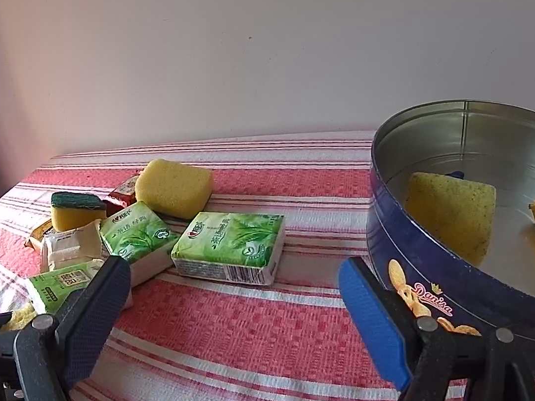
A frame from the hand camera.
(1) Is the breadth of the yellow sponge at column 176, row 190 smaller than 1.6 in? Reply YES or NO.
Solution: NO
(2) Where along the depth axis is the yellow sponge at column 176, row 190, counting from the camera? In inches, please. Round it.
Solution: around 11 in
